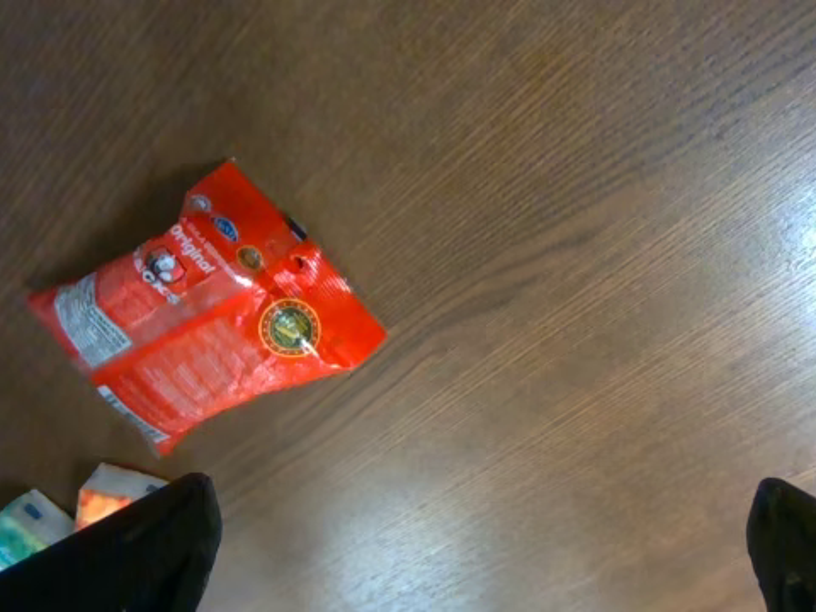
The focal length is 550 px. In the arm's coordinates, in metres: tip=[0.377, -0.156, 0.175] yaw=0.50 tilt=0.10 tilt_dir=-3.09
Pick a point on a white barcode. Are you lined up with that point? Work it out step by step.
White barcode: at (152, 432)
Where the gripper would land: (516, 233)
Error right in the picture ≈ -0.191 m
Error up in the picture ≈ -0.105 m
Picture right, in the arm's axes = (cos(yaw), sin(yaw)) = (cos(0.50), sin(0.50)) = (0.878, 0.479)
Picture up, in the arm's axes = (-sin(yaw), cos(yaw)) = (-0.479, 0.878)
Move = error right * picture right + error up * picture up = -0.191 * (0.878, 0.479) + (-0.105) * (-0.479, 0.878) = (-0.117, -0.184) m
Target = tip + move = (0.377, -0.156) + (-0.117, -0.184) = (0.260, -0.340) m
Distance to move = sqrt((-0.117)^2 + (-0.184)^2) = 0.218 m
Lined up (within 0.02 m)? 0.218 >= 0.02, so no
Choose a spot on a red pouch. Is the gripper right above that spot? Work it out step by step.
Red pouch: at (220, 317)
Where the gripper would land: (516, 233)
Error right in the picture ≈ -0.135 m
Error up in the picture ≈ -0.033 m
Picture right, in the arm's axes = (cos(yaw), sin(yaw)) = (cos(0.50), sin(0.50)) = (0.878, 0.479)
Picture up, in the arm's axes = (-sin(yaw), cos(yaw)) = (-0.479, 0.878)
Move = error right * picture right + error up * picture up = -0.135 * (0.878, 0.479) + (-0.033) * (-0.479, 0.878) = (-0.103, -0.094) m
Target = tip + move = (0.377, -0.156) + (-0.103, -0.094) = (0.274, -0.250) m
Distance to move = sqrt((-0.103)^2 + (-0.094)^2) = 0.139 m
Lined up (within 0.02 m)? 0.139 >= 0.02, so no
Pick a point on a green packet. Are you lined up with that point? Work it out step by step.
Green packet: at (31, 526)
Where the gripper would land: (516, 233)
Error right in the picture ≈ -0.303 m
Error up in the picture ≈ -0.194 m
Picture right, in the arm's axes = (cos(yaw), sin(yaw)) = (cos(0.50), sin(0.50)) = (0.878, 0.479)
Picture up, in the arm's axes = (-sin(yaw), cos(yaw)) = (-0.479, 0.878)
Move = error right * picture right + error up * picture up = -0.303 * (0.878, 0.479) + (-0.194) * (-0.479, 0.878) = (-0.173, -0.315) m
Target = tip + move = (0.377, -0.156) + (-0.173, -0.315) = (0.204, -0.471) m
Distance to move = sqrt((-0.173)^2 + (-0.315)^2) = 0.359 m
Lined up (within 0.02 m)? 0.359 >= 0.02, so no
